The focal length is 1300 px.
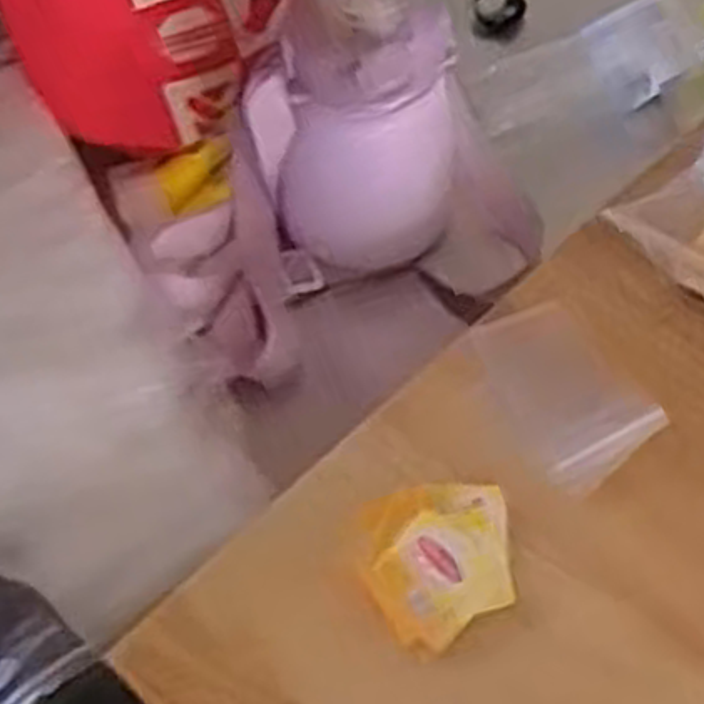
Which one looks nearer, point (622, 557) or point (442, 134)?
point (622, 557)

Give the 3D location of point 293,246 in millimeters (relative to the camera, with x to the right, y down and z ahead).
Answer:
(-34, -64, 787)

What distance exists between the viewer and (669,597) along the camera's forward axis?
24.22 inches

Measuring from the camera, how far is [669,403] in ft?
2.193

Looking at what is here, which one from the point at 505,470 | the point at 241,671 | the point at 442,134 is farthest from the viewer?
the point at 442,134

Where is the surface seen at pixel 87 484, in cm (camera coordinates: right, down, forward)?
(-12.9, 6.5, 66.7)

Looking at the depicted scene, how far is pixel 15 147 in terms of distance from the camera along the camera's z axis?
74.4 centimetres

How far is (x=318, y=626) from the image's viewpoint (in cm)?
59.5

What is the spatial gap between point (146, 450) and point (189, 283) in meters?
0.118

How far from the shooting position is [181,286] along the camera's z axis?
74.7 cm

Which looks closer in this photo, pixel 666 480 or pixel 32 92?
pixel 666 480

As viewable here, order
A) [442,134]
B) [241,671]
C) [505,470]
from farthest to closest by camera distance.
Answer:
[442,134] > [505,470] > [241,671]

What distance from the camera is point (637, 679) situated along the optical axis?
59.1 centimetres

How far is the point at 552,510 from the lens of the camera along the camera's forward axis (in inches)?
25.10

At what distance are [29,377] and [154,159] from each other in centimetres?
18.5

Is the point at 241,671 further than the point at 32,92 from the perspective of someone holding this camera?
No

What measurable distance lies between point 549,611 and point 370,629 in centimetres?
8.4

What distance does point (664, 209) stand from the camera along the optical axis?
26.70 inches

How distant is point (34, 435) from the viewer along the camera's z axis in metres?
0.678

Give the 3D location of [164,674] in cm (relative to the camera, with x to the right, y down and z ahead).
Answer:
(-8.0, 14.1, 58.7)

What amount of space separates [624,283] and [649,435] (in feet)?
0.287

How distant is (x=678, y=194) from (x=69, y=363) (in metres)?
0.328

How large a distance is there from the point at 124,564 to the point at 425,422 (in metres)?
0.161
